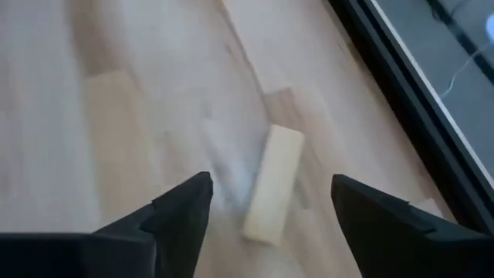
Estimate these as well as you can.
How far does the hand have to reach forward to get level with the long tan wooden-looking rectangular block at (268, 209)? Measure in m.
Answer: 0.039 m forward.
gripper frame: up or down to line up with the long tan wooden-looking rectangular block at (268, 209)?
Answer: Down.
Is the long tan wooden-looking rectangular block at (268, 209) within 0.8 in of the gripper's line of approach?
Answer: no
